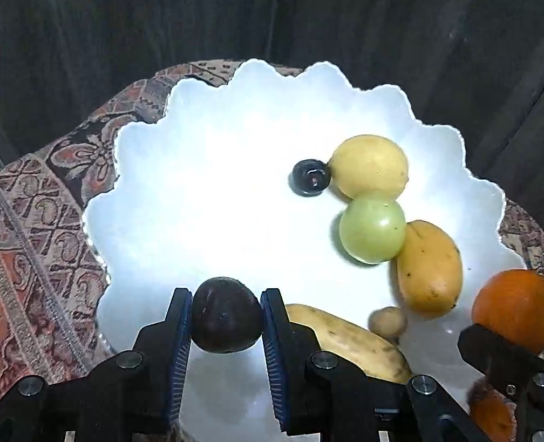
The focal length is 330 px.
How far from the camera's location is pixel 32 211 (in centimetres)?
21.6

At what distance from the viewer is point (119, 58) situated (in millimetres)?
316

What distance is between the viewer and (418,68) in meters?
0.356

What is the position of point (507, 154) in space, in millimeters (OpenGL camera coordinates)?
(299, 80, -335)

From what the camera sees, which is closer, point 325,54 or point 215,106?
point 215,106

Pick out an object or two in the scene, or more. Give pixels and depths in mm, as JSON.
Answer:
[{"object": "glossy dark-purple plum", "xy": [225, 321], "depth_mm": 105}]

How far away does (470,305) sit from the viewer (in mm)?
201

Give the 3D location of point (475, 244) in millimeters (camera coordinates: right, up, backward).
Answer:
(157, -18, -221)

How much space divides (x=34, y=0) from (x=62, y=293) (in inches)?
10.24

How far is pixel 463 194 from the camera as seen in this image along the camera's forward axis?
0.775 ft

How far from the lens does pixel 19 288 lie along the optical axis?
0.597ft

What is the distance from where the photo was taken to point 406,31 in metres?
0.336

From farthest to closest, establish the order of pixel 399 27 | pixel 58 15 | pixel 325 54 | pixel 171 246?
pixel 325 54 → pixel 399 27 → pixel 58 15 → pixel 171 246

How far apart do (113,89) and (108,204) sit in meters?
0.245

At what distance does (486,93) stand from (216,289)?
380mm

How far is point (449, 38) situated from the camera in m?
0.303

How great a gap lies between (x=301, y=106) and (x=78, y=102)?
0.819 feet

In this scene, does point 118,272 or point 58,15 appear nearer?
point 118,272
